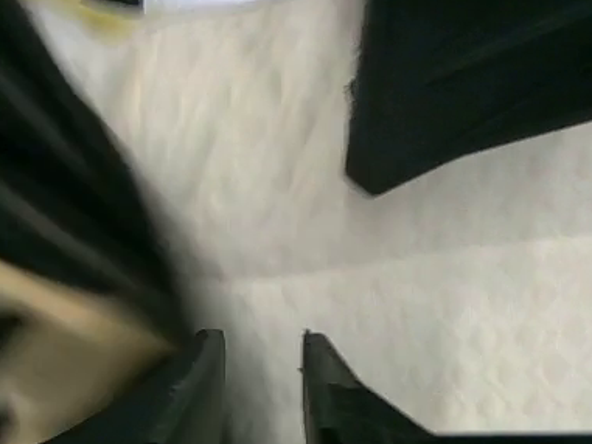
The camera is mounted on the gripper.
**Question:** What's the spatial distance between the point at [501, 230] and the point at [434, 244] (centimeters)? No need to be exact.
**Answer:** Around 2 cm

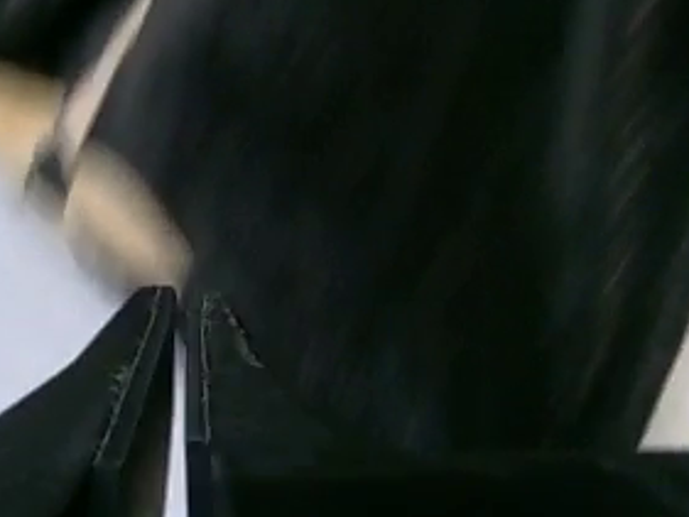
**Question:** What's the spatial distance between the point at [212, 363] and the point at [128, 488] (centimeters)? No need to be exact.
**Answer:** Around 3 cm

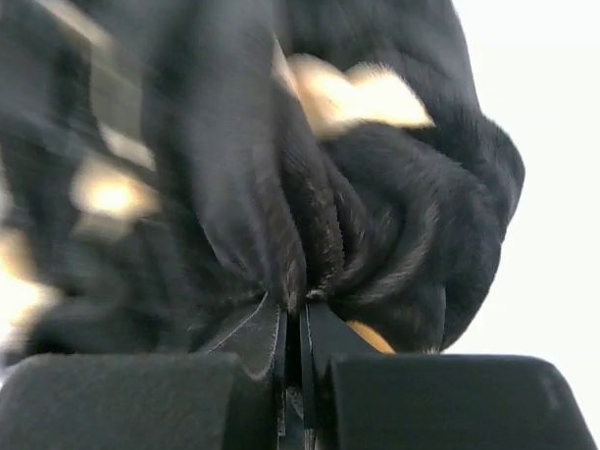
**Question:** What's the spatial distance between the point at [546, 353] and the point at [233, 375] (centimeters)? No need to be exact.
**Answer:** Around 28 cm

